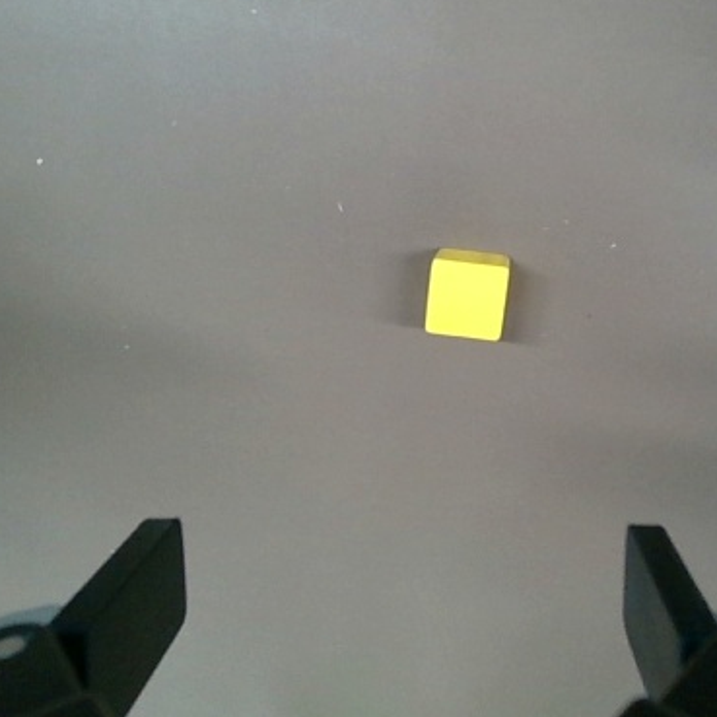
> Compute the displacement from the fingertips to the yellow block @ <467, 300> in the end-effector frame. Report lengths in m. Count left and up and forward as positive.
[-0.018, +0.003, +0.323]
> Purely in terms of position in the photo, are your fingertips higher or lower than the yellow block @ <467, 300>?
lower
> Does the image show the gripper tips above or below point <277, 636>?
above
